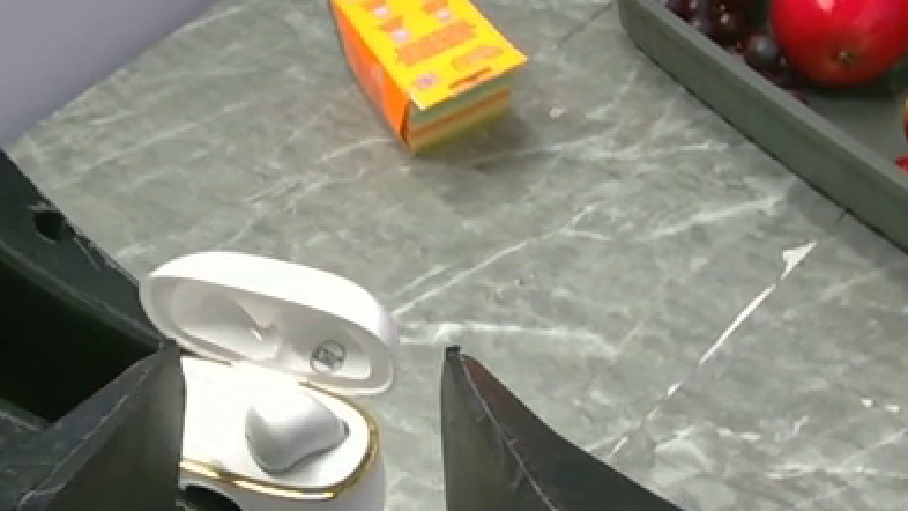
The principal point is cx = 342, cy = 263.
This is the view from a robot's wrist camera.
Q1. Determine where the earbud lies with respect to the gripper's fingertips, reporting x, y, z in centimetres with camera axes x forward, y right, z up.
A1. [0.7, -0.3, -1.0]

